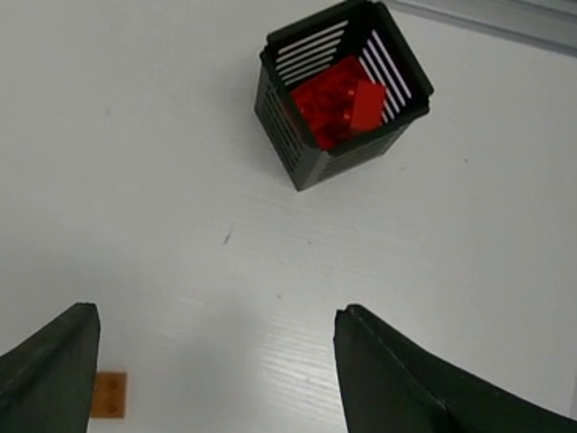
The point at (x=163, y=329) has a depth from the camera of 0.438 metres.
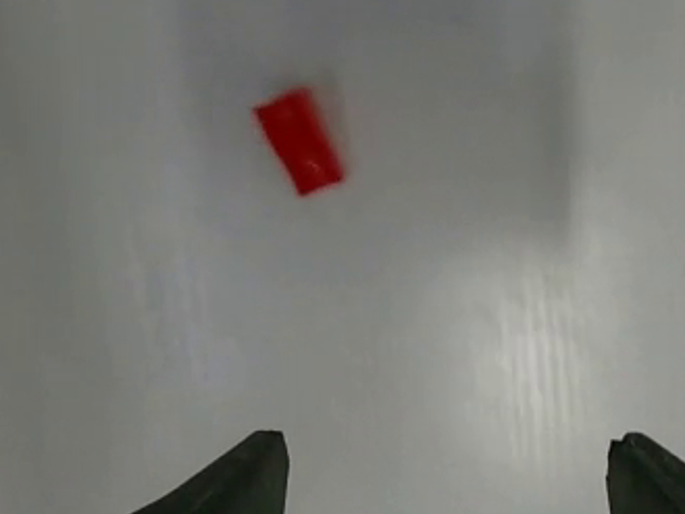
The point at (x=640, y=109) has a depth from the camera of 0.259 metres.
